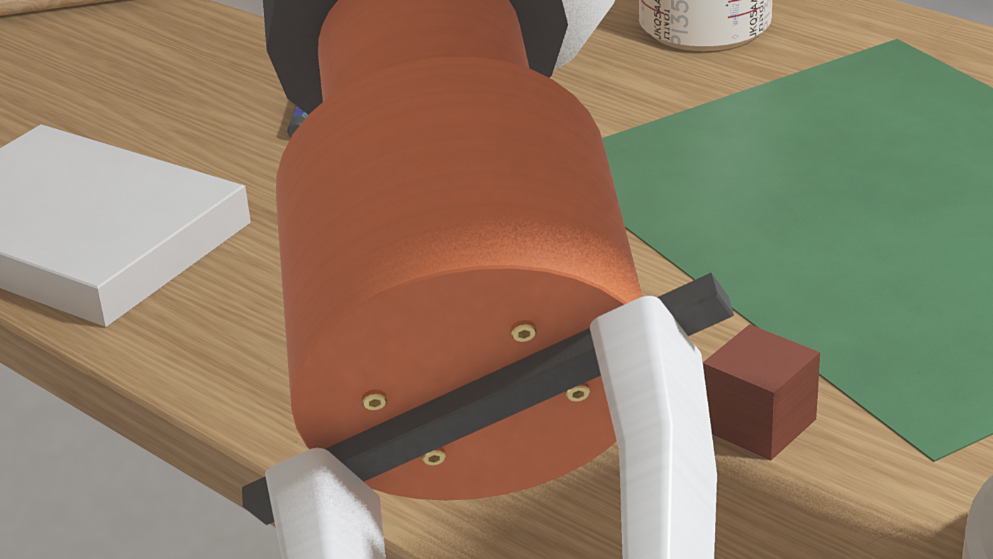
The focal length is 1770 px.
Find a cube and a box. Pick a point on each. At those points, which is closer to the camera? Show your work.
Cube: pixel (761, 391), depth ≈ 67.4 cm
Box: pixel (103, 222), depth ≈ 82.6 cm
Depths: 67.4 < 82.6
Answer: cube
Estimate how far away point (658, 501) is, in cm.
30.6
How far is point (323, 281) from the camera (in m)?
0.343
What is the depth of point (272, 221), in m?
0.861
